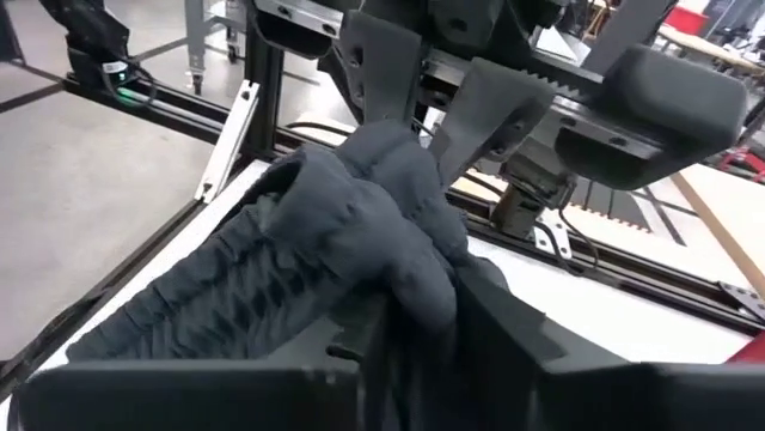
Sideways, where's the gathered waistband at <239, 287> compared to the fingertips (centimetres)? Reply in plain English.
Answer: The left/right gap between the gripper fingers and the gathered waistband at <239, 287> measures 4.7cm to the left.
